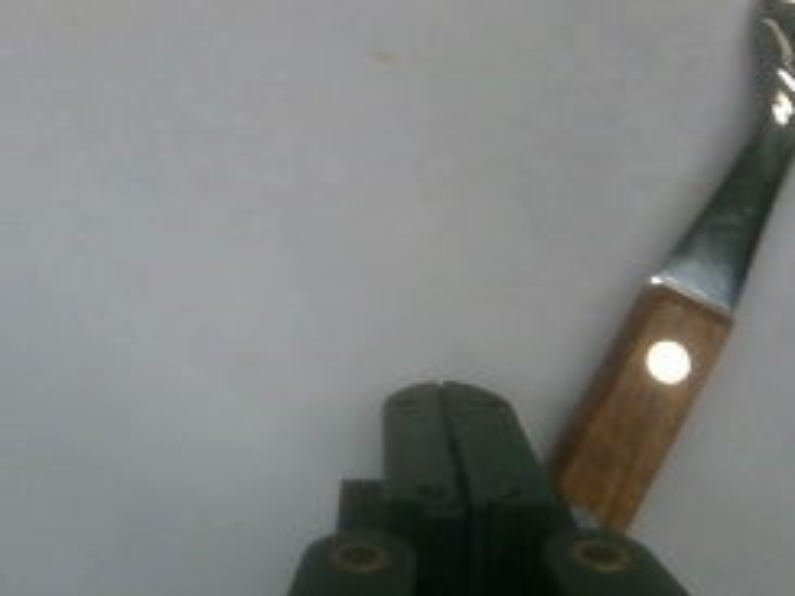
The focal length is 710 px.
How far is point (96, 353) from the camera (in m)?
0.115
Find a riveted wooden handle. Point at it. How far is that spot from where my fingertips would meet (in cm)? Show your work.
Where the fingertips would meet: pixel (432, 432), depth ≈ 11.2 cm
Riveted wooden handle: pixel (659, 363), depth ≈ 11.1 cm
Forward = object depth − fingertip depth = 11.1 − 11.2 = -0.1 cm
Right of the fingertips ≈ 3.6 cm
Down from the fingertips ≈ -1.1 cm
Total distance = √(forward² + right² + down²) = √((-0.1)² + 3.6² + (-1.1)²) = 3.8 cm
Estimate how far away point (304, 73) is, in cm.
11.9
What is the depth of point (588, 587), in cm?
6.5
